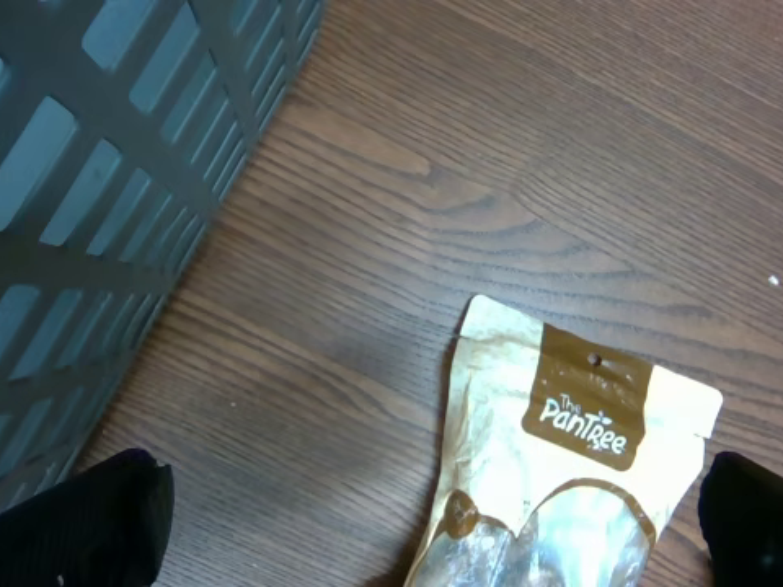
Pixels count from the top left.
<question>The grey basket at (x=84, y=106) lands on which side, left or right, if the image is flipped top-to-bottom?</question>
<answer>Left</answer>
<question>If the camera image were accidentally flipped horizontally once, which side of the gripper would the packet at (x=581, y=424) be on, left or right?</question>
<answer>Left</answer>
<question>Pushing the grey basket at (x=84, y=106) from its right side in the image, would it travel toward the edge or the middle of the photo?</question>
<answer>The edge</answer>
